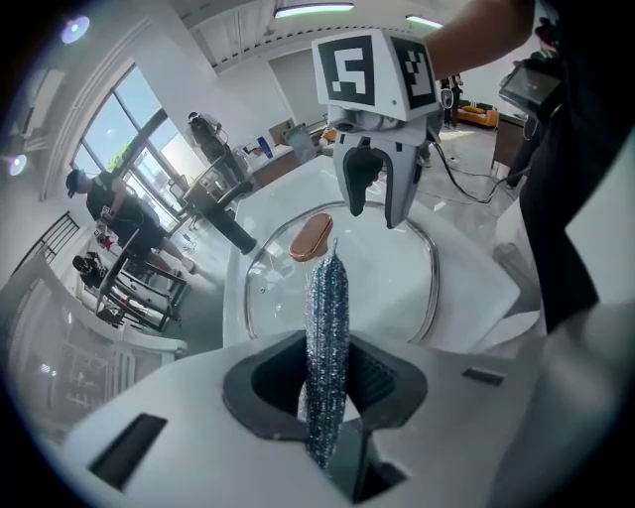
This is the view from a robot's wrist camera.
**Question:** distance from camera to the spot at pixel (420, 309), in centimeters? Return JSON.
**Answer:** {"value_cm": 14.0}

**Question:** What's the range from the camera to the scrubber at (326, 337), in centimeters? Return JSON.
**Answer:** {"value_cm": 7.3}

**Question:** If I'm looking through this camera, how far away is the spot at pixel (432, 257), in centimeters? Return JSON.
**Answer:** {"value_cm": 16.7}

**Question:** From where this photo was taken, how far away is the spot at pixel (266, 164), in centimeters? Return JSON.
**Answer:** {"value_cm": 106.2}

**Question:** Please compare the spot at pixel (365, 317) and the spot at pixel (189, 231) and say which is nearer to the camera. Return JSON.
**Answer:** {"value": "spot at pixel (365, 317)"}

